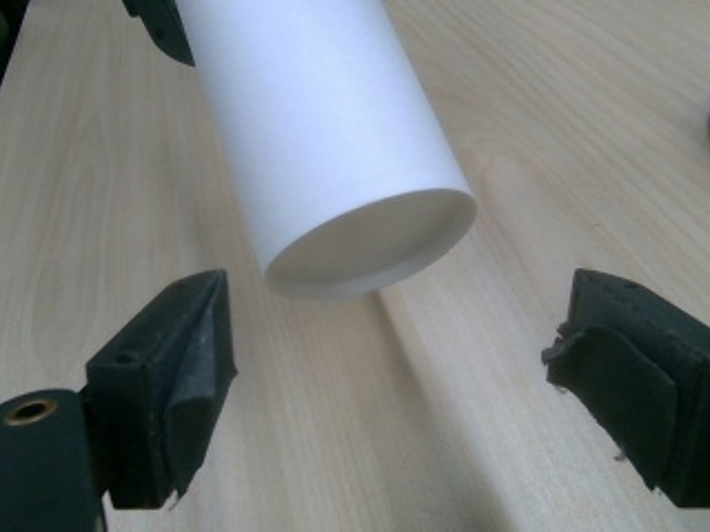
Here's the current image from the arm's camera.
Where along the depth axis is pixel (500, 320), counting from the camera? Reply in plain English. Close to 16.9 centimetres.
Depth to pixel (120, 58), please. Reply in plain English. About 31.4 centimetres from the camera.
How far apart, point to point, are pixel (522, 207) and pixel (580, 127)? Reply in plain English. About 6.2 centimetres apart.
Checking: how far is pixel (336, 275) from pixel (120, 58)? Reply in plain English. That's roughly 28.2 centimetres.
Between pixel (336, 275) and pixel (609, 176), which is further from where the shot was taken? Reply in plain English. My answer is pixel (609, 176).
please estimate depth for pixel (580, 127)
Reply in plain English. I'd say 22.8 centimetres.
